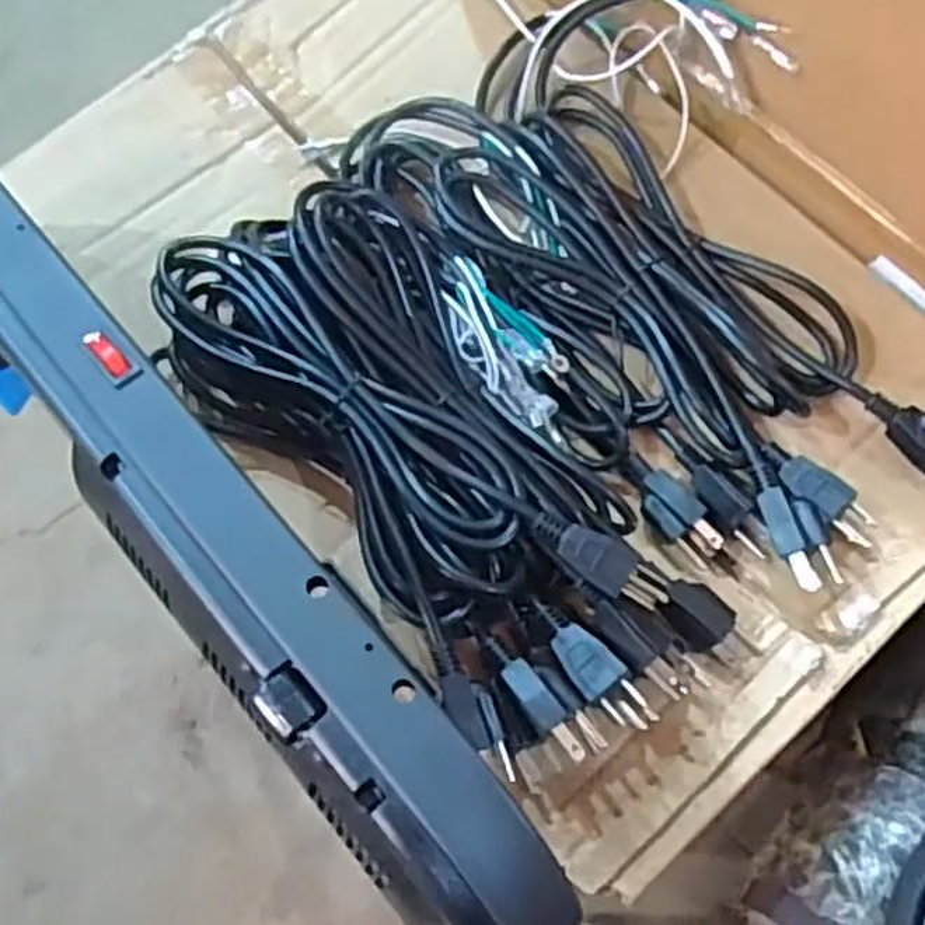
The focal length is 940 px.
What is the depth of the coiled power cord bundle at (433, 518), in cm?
47.9
